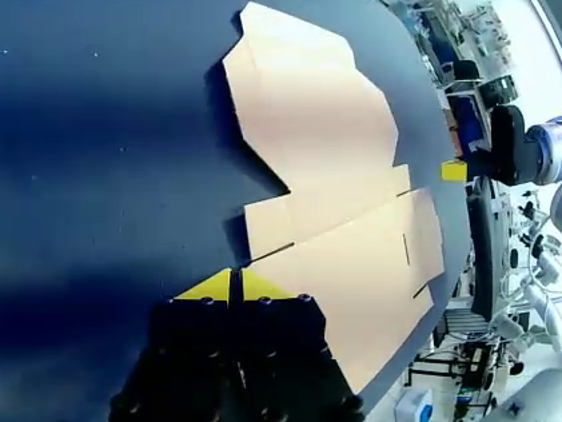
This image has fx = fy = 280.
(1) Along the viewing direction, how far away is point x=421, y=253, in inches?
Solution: 14 in.
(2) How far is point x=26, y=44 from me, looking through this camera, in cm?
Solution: About 9 cm.
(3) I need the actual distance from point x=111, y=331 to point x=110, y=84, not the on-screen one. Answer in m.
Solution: My estimate is 0.14 m.
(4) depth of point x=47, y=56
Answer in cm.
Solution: 10 cm or so.
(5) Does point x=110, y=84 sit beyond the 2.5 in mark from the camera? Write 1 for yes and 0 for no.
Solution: 1
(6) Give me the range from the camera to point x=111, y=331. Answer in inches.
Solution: Looks like 5 in.
